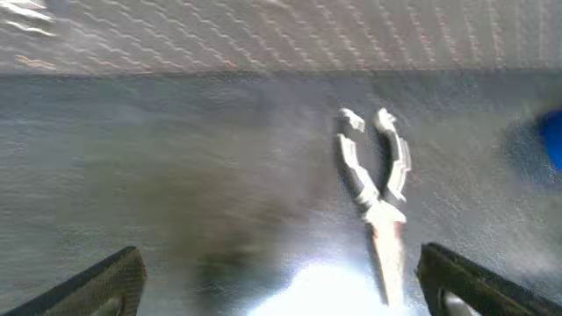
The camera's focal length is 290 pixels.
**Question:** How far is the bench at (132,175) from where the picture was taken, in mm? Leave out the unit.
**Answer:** 240

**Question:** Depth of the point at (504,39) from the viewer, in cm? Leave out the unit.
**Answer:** 27.1

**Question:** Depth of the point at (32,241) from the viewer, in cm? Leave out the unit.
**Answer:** 21.5

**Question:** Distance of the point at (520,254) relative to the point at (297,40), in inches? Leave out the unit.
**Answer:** 11.1

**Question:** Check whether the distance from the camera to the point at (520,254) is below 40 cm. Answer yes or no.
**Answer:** yes

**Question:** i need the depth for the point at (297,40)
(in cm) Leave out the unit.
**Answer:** 25.5

